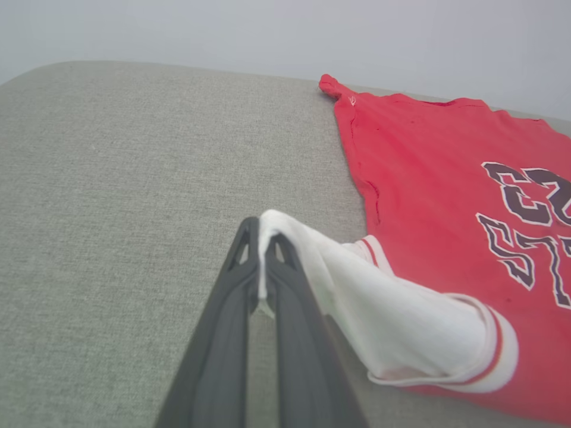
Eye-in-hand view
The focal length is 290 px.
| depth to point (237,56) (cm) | 56.8 |
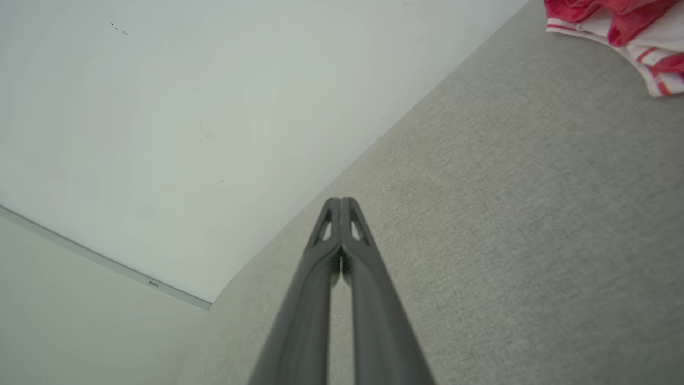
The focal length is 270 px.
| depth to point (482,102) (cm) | 27.9 |
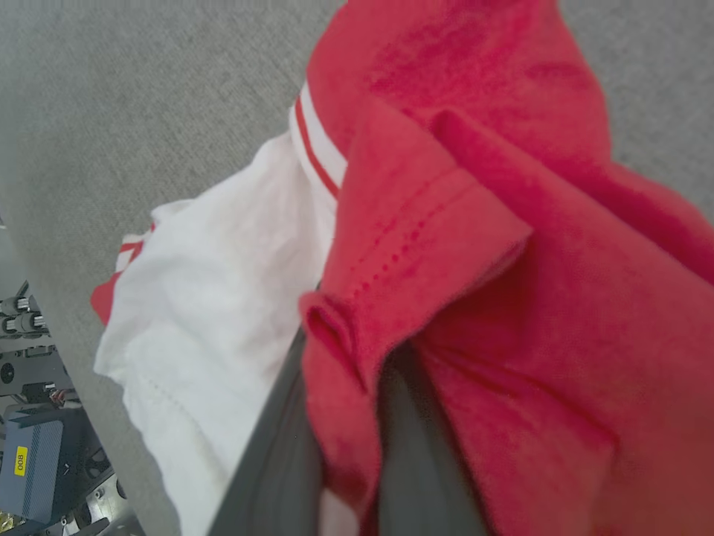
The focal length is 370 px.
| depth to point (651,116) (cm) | 10.1 |
